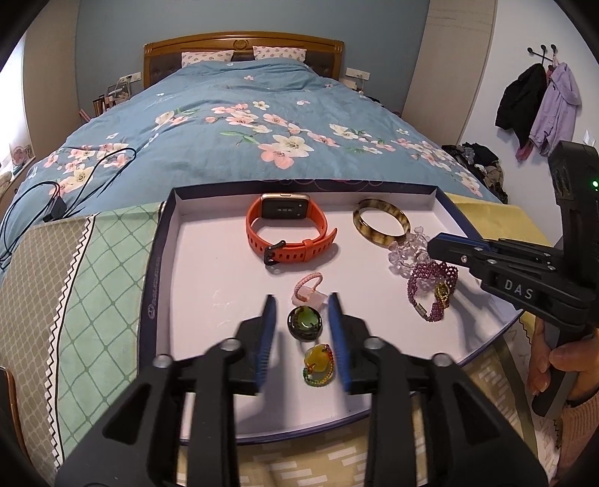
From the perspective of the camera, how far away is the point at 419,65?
1.650 meters

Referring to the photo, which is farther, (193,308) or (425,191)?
(425,191)

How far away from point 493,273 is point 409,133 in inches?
37.87

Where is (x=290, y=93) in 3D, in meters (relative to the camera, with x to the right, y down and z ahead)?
(-0.059, -0.786, 1.041)

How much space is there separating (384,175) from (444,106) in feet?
6.270

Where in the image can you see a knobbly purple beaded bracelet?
[434, 290]

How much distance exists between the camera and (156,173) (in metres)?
0.328

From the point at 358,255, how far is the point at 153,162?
0.391 m

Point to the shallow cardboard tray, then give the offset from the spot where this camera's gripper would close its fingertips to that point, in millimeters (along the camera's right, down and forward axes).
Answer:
(165, 262), offset (-99, -19, 16)

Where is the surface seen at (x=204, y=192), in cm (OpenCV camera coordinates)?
(-8.4, -4.3, 18.7)

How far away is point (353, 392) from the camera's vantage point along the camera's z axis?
2.51 inches

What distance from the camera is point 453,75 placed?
51.23 inches

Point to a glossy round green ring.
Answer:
(304,323)

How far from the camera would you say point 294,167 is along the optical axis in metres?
0.404

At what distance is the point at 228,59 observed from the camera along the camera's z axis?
4.428ft

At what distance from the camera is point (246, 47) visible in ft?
4.504

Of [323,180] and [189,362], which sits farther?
[323,180]

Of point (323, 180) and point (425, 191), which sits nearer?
point (323, 180)

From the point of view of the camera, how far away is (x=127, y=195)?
294 mm

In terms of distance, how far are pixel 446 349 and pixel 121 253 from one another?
0.277 meters
